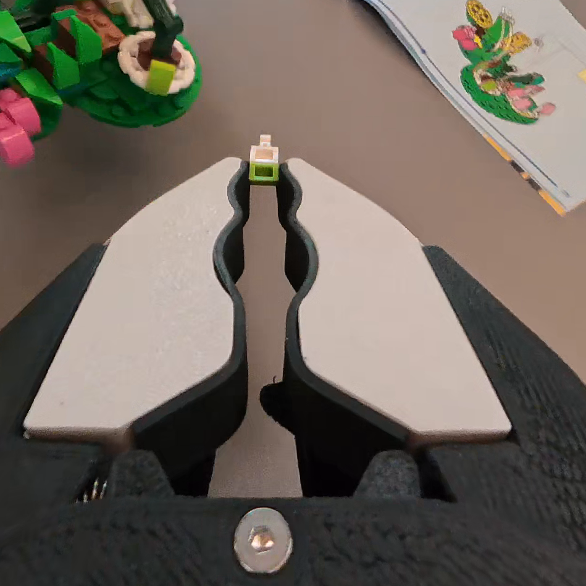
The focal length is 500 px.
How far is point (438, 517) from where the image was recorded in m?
0.058

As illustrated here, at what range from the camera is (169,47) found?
0.521 feet

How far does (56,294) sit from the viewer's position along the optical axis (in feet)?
0.276

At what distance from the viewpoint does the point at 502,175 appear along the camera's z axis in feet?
0.858

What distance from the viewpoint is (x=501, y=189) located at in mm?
258

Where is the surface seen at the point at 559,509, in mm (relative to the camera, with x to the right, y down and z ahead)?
(30, 23, 64)

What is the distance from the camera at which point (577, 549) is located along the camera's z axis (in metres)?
0.061

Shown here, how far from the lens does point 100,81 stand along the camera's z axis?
164mm

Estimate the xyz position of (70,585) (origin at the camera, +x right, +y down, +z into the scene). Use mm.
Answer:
(-21, 26, 52)

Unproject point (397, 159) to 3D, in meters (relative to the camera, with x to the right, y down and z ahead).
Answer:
(0.055, -0.073, 0.257)

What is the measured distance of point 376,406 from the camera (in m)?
0.072

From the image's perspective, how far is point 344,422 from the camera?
0.074m
